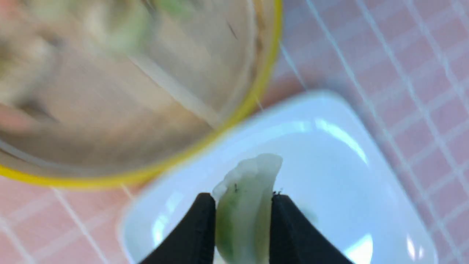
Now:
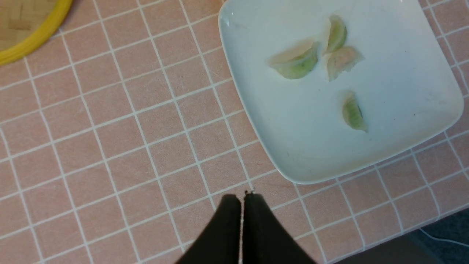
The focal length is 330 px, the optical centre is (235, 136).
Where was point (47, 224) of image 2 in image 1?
out of view
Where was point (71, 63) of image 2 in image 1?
out of view
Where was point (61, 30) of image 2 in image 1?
out of view
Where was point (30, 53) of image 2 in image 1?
out of view
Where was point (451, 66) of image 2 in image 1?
[421, 204]
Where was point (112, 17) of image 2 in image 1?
out of view
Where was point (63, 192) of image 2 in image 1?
out of view
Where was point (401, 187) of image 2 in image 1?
out of view
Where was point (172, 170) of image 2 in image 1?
out of view
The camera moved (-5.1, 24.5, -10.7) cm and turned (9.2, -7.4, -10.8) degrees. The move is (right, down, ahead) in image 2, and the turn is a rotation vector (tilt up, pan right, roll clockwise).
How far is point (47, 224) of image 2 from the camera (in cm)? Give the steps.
Match in image 1: out of view, so can't triangulate
Depth ≈ 36.1 cm
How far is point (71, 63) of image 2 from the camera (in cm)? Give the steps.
Match in image 1: out of view, so can't triangulate
Depth ≈ 38.4 cm
